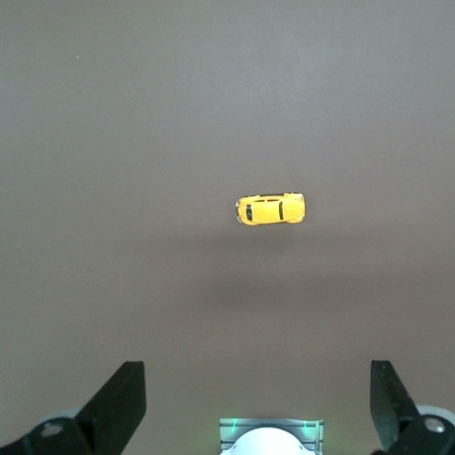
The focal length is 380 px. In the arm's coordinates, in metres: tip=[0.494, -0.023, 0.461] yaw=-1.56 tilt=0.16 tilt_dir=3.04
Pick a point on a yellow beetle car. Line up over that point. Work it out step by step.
Yellow beetle car: pixel (256, 210)
Going straight down, the gripper lands at: (281, 188)
Offset right in the picture ≈ -0.039 m
Offset up in the picture ≈ -0.028 m
Picture right, in the arm's axes = (cos(yaw), sin(yaw)) = (cos(-1.56), sin(-1.56)) = (0.011, -1.000)
Picture up, in the arm's axes = (-sin(yaw), cos(yaw)) = (1.000, 0.011)
Move = offset right × picture right + offset up × picture up = -0.039 × (0.011, -1.000) + (-0.028) × (1.000, 0.011) = (-0.028, 0.039) m
New position = tip + move = (0.494, -0.023) + (-0.028, 0.039) = (0.466, 0.016) m
Distance to move = √((-0.028)² + 0.039²) = 0.048 m
Lined up before the move (within 0.02 m)? 0.048 ≥ 0.02, so no
